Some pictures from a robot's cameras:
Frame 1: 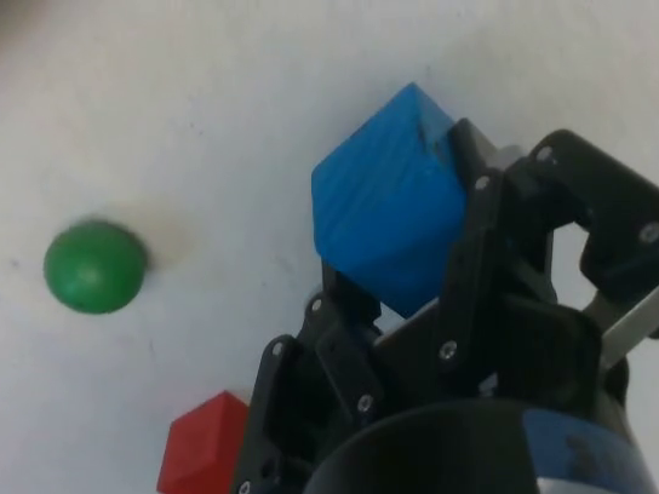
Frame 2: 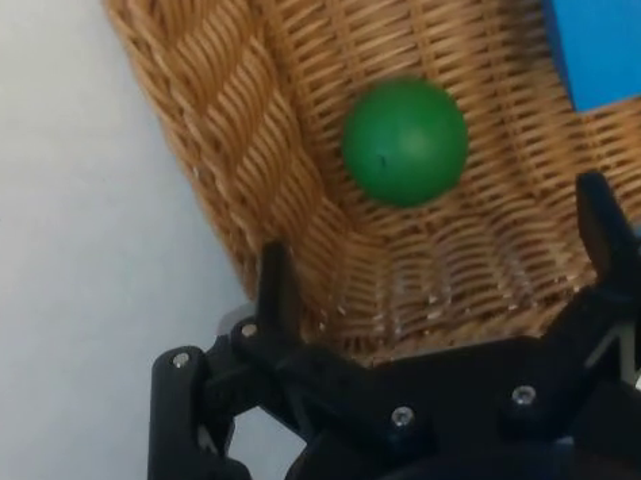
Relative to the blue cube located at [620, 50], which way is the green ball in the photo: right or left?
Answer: left
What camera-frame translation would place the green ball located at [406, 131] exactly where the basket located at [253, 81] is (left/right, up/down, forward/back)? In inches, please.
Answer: 2.0 to the left, 1.0 up, 1.2 forward
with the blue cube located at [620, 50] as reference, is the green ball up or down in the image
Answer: down
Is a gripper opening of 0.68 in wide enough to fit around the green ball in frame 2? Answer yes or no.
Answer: no
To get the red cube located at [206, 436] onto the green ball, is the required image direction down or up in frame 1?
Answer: up
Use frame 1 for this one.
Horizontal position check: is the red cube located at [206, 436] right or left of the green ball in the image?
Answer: right
